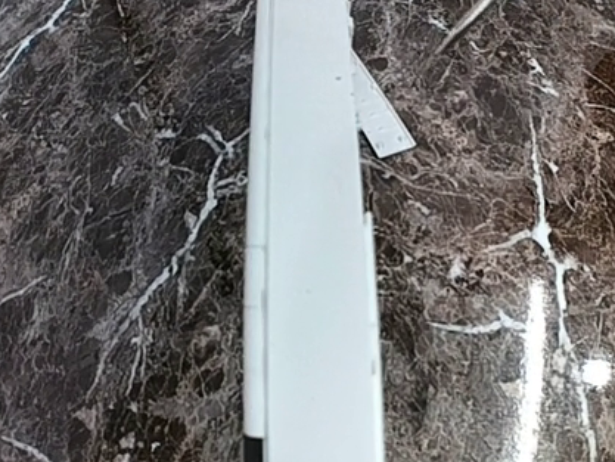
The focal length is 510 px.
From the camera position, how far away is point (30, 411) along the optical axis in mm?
259

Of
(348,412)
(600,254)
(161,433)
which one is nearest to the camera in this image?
(348,412)

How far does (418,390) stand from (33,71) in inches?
15.73

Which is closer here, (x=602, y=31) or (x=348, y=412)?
(x=348, y=412)

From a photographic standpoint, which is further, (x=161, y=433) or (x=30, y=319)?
(x=30, y=319)

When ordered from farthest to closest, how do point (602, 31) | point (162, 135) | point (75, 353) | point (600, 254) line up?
1. point (602, 31)
2. point (162, 135)
3. point (600, 254)
4. point (75, 353)

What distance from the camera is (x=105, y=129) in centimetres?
35.3

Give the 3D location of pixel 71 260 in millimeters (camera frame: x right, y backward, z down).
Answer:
(-153, -304, 19)

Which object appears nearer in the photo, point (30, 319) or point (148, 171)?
point (30, 319)

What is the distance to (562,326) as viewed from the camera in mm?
278

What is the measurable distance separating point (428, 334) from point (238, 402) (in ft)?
0.371

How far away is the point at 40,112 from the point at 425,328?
0.332m

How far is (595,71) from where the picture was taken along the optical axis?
1.236 feet

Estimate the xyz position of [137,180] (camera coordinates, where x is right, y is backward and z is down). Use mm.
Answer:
(-115, -331, -34)

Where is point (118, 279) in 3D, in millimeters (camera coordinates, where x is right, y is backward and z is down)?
(-117, -298, 30)

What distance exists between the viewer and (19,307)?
28.9 centimetres

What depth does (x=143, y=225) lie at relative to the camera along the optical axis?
0.315m

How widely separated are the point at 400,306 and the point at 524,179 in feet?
0.426

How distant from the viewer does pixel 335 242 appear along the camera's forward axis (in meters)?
0.089

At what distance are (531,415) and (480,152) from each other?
7.04 inches

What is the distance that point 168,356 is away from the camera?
0.905ft

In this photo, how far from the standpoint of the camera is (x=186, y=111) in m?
0.358
